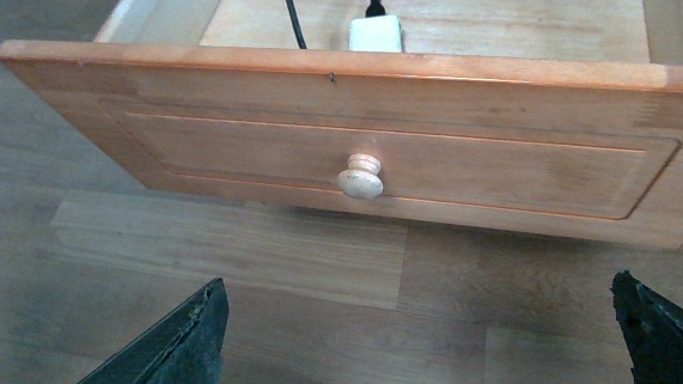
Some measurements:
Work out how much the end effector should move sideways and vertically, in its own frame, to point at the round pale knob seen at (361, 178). Go 0.015 m to the left and 0.053 m down.
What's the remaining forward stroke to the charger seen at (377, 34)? Still 0.270 m.
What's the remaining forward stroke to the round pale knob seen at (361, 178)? Still 0.142 m.
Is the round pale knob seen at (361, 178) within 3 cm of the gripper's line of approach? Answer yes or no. No
